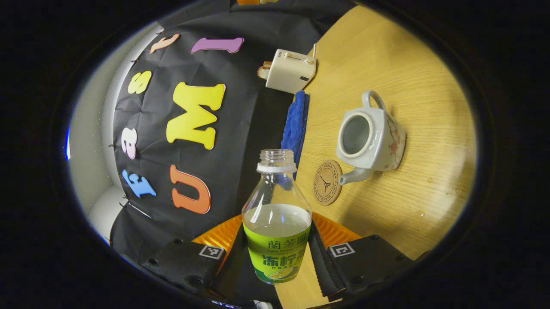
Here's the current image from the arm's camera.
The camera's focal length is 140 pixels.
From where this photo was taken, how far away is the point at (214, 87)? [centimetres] 52.5 centimetres from the camera.
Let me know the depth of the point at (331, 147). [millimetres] Looks like 234 millimetres.
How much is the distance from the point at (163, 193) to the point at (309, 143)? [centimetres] My estimate is 87.4 centimetres.
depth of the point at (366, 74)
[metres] I'd estimate 0.141 metres.
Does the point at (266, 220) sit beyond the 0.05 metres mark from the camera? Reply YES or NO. YES.
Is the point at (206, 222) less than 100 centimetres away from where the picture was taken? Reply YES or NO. YES.
